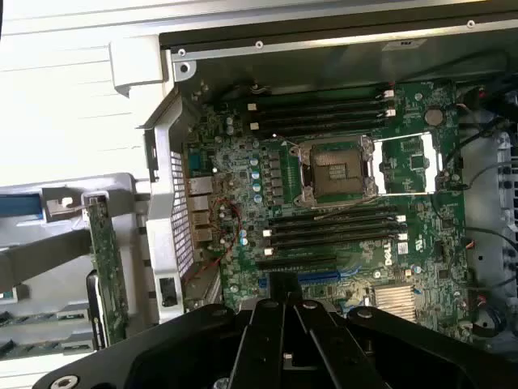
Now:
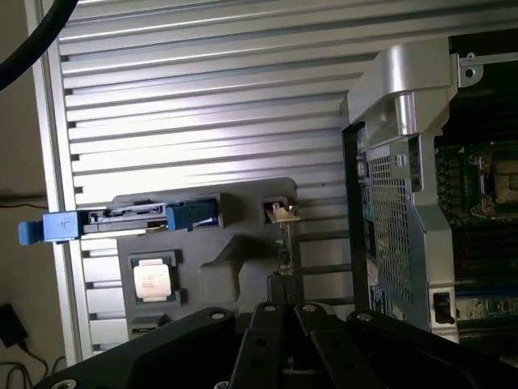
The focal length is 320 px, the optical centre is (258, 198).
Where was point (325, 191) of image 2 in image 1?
hidden
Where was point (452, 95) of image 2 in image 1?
[168, 89]
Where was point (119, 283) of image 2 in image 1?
out of view
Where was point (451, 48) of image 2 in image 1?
[162, 44]
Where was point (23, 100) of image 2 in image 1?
out of view
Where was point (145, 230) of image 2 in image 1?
out of view
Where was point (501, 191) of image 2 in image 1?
[321, 182]
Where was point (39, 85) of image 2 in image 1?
out of view
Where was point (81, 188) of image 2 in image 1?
out of view
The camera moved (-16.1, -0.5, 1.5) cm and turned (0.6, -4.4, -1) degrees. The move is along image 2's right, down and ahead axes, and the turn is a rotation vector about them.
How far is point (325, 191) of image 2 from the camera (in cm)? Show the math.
In image 1: hidden, so can't triangulate
Estimated depth ≈ 37.1 cm
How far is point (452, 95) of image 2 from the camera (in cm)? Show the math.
In image 1: (168, 89)
Lens distortion: small
Corrected for the turn = (168, 89) rotated by (-0.6, 4.4, 1) degrees = (196, 93)
Parallax in x = 196 − 452 = -256 px
Pixels from centre = 196 − 258 = -62 px
Depth = (focal length × move right − pixels from centre × move ahead) / parallax = (320 × (-16.1) − (-62) × 1.5) / (-256) = (-5152 − (-93)) / (-256) = -5059 / (-256) = 19.8 cm
